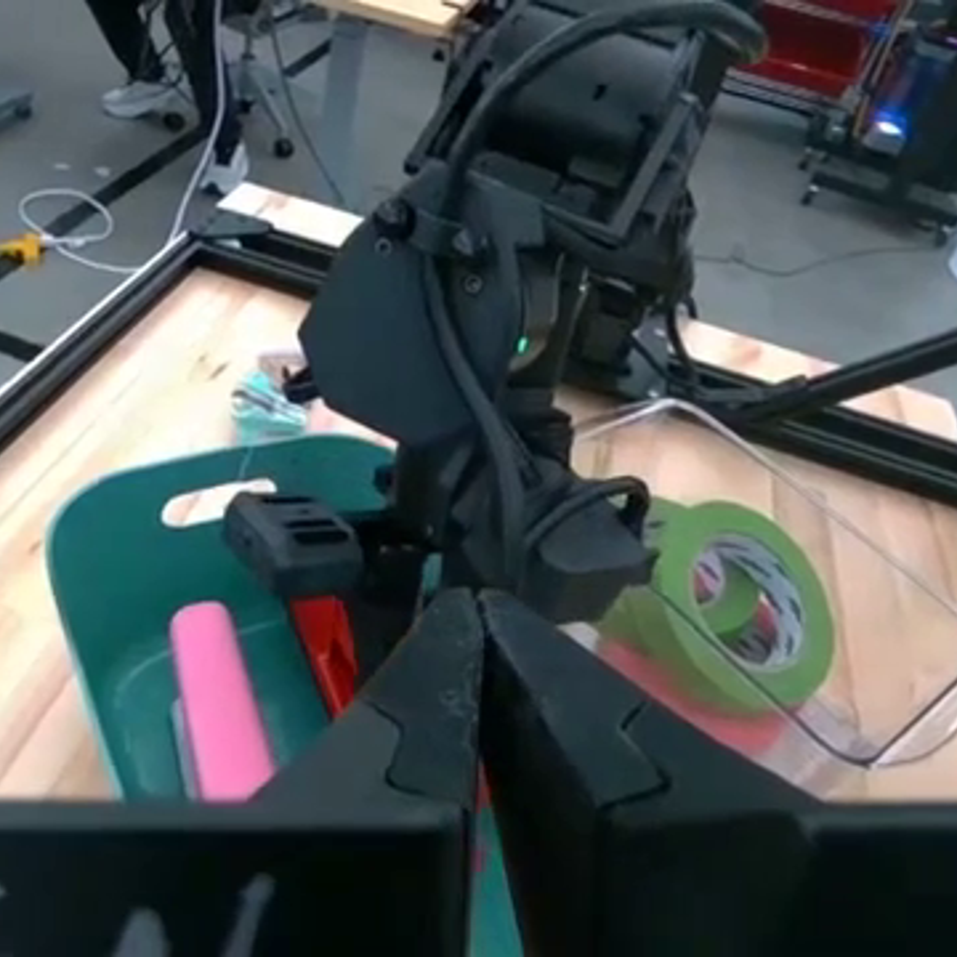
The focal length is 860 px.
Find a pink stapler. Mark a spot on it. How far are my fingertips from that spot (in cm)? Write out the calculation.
Where the fingertips would meet: at (483, 637), depth ≈ 11.0 cm
Pink stapler: at (211, 705), depth ≈ 36.9 cm
Ahead = object depth - fingertip depth = 36.9 - 11.0 = 25.9 cm
Right of the fingertips ≈ -9.3 cm
Down from the fingertips ≈ 7.5 cm
Straight-line distance = √(ahead² + right² + down²) = √(25.9² + (-9.3)² + 7.5²) = 28.5 cm
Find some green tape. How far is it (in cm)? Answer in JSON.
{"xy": [735, 591], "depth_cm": 51.2}
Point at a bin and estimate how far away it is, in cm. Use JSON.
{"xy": [120, 612], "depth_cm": 43.7}
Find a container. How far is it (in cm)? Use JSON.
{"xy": [929, 652], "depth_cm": 58.6}
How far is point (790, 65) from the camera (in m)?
4.016
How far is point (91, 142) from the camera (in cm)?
287.9
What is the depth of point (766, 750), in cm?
49.1
